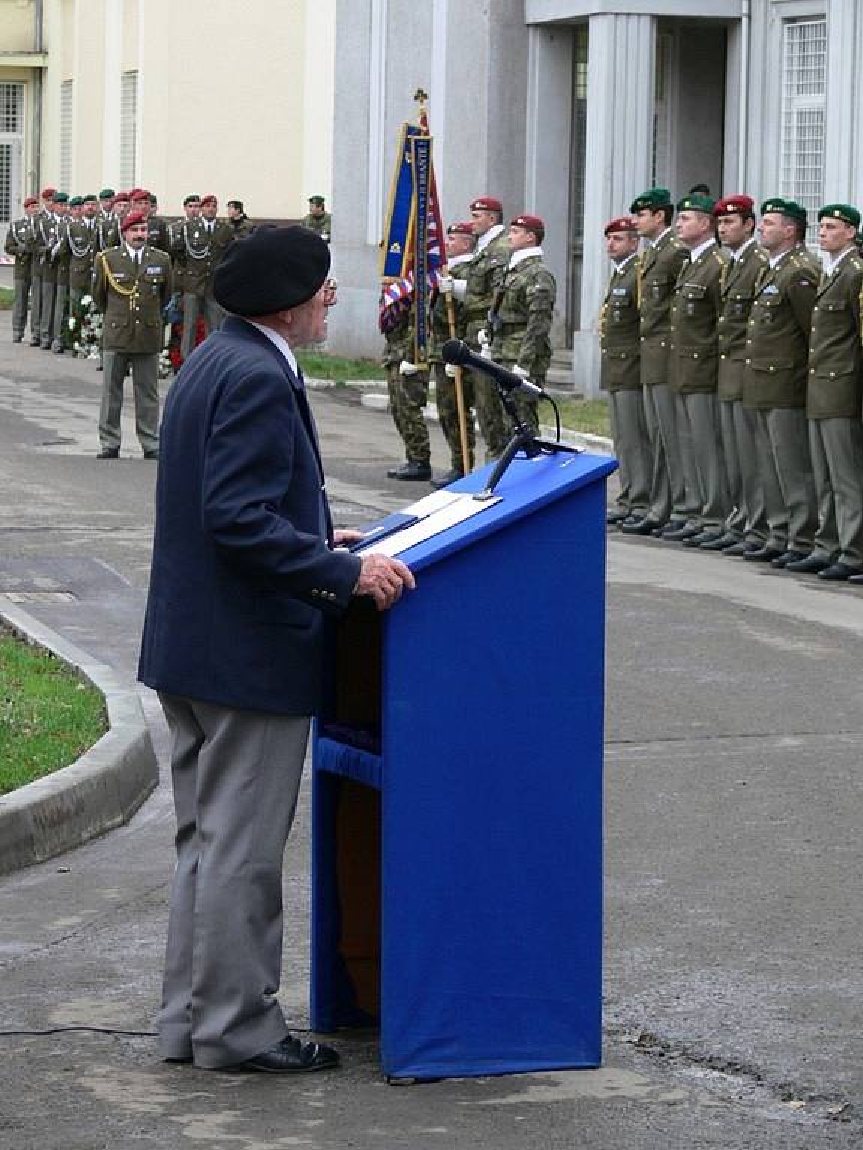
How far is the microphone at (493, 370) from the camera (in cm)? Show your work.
Edges: (444, 349), (541, 390)
Physical span across the line of sight ≈ 23.5 cm
Apparent span = √((541 − 444)² + (390 − 349)²) = 105 px
Focal length ≈ 2530 px
Distance from the camera = focal length × physical span / apparent span = 2530 × 23.5 / 105 = 566.2 cm
